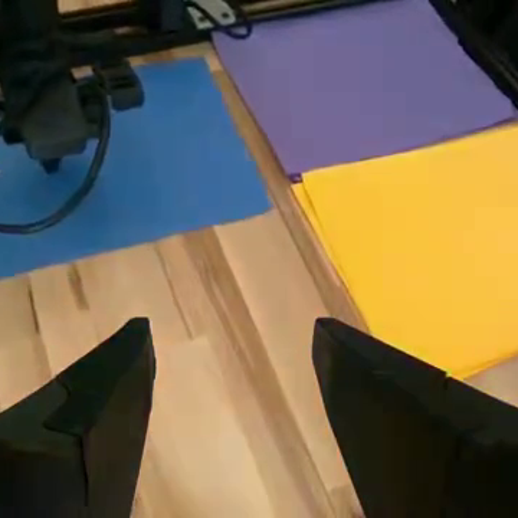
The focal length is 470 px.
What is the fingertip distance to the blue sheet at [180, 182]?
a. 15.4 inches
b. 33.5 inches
a. 15.4 inches
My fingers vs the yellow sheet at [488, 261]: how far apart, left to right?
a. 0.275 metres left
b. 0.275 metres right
b. 0.275 metres right
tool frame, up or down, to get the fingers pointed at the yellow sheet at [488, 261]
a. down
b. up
a. down
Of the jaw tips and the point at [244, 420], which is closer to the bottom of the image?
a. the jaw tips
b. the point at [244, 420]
b. the point at [244, 420]
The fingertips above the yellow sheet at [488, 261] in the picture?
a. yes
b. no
b. no
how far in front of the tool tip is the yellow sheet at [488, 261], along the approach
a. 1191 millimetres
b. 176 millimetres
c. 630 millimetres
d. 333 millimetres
d. 333 millimetres
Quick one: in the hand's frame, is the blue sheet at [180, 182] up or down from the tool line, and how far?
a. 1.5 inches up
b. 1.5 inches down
b. 1.5 inches down
